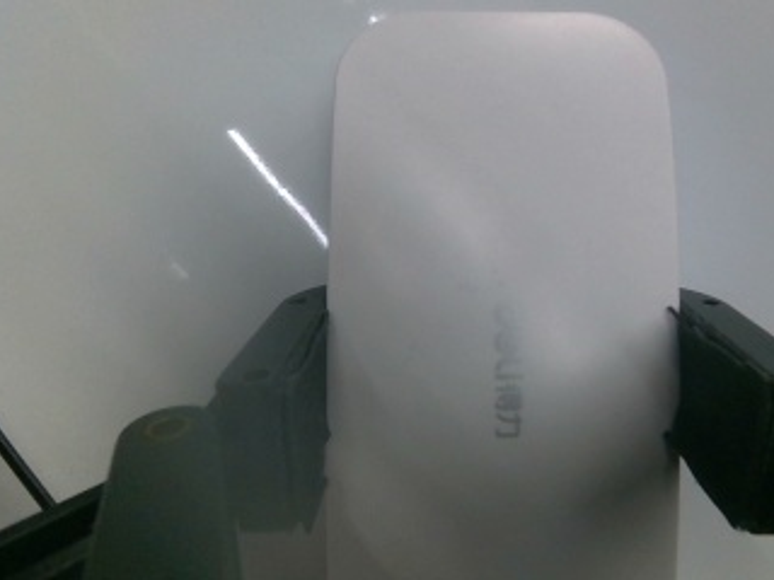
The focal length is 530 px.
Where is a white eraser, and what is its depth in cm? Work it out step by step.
Position in the image: (501, 470)
Opposite edges: (330, 296), (676, 296)
Apparent size = 676 − 330 = 346 px
True size ≈ 5.8 cm
Distance = focal length × true size ÷ apparent size = 530 × 5.8 ÷ 346 = 8.9 cm
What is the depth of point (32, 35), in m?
0.121
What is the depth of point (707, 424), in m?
0.080
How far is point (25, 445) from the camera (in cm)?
11.8
